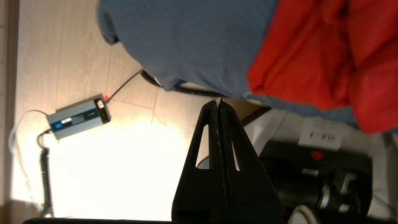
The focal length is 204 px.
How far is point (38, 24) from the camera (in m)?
0.749
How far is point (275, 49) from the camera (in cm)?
17.6
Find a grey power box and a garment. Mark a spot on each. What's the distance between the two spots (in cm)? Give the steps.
Grey power box: at (77, 116), depth ≈ 79.1 cm
Garment: at (311, 56), depth ≈ 17.1 cm
Offset across the image ≈ 56.3 cm
Depth offset = 79.1 - 17.1 = 62.0 cm
Total distance = √(offset across the image² + depth offset²) = √(56.3² + 62.0²) = 83.7 cm
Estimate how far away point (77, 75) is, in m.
0.775
